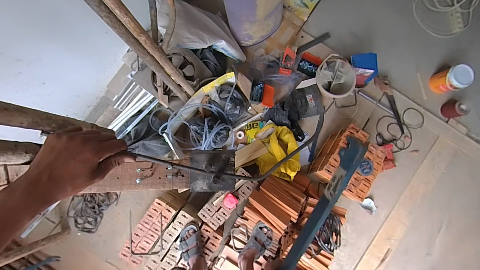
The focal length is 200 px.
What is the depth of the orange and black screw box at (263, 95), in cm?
125.5
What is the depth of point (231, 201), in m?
1.065
